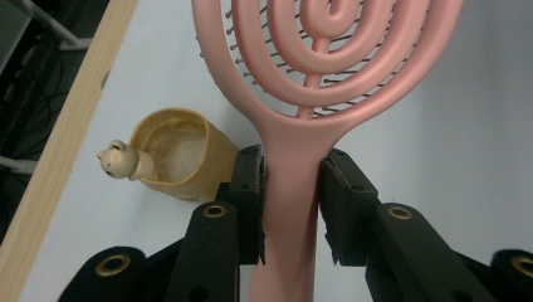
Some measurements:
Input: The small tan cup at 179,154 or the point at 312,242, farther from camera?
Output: the small tan cup at 179,154
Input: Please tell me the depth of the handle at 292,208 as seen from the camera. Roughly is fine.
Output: 9 cm
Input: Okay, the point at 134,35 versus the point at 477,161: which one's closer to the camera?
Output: the point at 477,161
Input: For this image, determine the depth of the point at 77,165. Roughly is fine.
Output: 34 cm
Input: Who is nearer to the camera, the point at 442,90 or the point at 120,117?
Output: the point at 442,90
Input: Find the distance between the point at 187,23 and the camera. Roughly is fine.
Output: 38 cm
